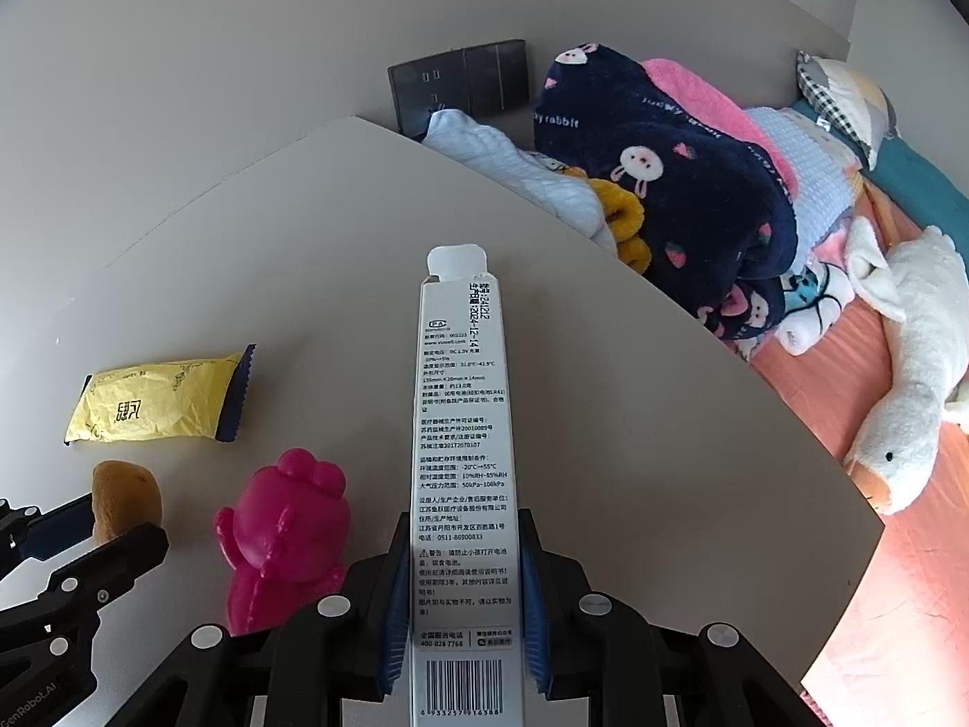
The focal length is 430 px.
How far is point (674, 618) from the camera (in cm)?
12.2
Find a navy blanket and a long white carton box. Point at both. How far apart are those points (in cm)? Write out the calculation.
Navy blanket: at (674, 182), depth ≈ 28.3 cm
Long white carton box: at (461, 479), depth ≈ 10.7 cm
Difference in the image plane ≈ 27.4 cm
Depth difference = 28.3 - 10.7 = 17.6 cm
Straight-line distance = √(difference in the image plane² + depth difference²) = √(27.4² + 17.6²) = 32.6 cm
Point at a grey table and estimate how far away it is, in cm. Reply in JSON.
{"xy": [640, 453], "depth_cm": 15.0}
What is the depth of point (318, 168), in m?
0.266
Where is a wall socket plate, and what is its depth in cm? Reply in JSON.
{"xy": [458, 81], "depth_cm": 33.6}
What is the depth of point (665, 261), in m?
0.313
